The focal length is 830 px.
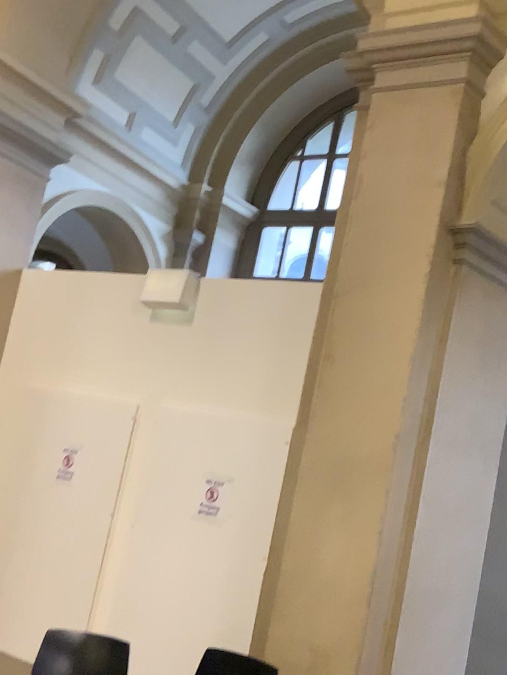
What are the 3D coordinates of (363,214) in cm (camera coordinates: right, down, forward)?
(61, -68, 463)

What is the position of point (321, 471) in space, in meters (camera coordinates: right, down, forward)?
(0.36, 0.71, 4.34)

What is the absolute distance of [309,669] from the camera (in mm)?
4065

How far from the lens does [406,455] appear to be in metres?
4.15

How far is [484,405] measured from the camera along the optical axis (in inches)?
177

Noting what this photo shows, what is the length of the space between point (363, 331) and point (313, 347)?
1.16 ft

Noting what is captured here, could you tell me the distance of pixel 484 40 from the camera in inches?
176

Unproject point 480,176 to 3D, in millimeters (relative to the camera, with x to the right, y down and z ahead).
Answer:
(1193, -845, 4379)

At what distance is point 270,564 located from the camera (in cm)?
443

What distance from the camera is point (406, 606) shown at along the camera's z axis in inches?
163

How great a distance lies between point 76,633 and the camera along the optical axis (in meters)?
4.05

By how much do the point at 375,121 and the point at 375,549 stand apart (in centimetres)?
235

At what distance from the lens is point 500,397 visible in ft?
15.1

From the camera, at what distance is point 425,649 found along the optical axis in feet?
14.0
